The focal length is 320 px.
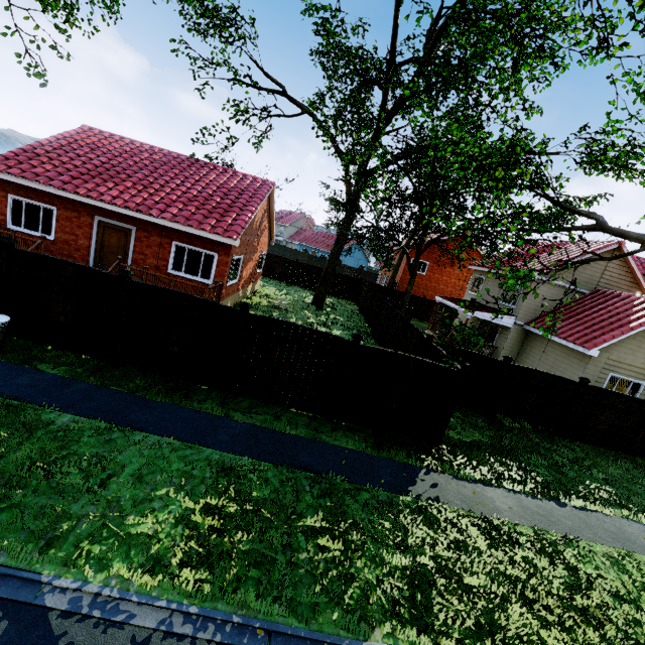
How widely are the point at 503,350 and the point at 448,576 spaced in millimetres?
18704

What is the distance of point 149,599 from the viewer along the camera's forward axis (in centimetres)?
408

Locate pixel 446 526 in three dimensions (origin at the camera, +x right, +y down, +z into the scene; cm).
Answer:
(253, 416, 657)

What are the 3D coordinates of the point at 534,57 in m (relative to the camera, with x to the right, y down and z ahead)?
(12.05, -15.02, 18.31)

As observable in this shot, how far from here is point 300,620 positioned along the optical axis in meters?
4.30

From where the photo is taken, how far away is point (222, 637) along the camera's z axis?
3.92m

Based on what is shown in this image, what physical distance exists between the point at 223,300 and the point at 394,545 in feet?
40.3

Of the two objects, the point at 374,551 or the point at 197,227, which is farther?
the point at 197,227

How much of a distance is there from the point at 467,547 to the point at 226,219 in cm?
1380

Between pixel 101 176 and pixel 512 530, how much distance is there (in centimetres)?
1893

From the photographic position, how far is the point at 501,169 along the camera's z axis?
7.03 m

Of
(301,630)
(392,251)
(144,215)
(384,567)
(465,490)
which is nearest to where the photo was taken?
(301,630)

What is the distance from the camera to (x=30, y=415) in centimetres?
626

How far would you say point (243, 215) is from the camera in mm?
14781

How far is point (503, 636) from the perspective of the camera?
4805 millimetres

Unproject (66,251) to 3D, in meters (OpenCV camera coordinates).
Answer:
(-11.29, -3.13, 14.20)

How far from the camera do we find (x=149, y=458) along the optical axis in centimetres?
610

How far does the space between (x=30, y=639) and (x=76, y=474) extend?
233 centimetres

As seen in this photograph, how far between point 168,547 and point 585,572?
7860 mm

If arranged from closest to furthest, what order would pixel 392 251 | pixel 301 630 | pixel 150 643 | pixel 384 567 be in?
1. pixel 150 643
2. pixel 301 630
3. pixel 384 567
4. pixel 392 251

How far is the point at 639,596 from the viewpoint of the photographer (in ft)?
20.5

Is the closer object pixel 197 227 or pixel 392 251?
pixel 197 227

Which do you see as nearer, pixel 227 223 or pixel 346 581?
pixel 346 581
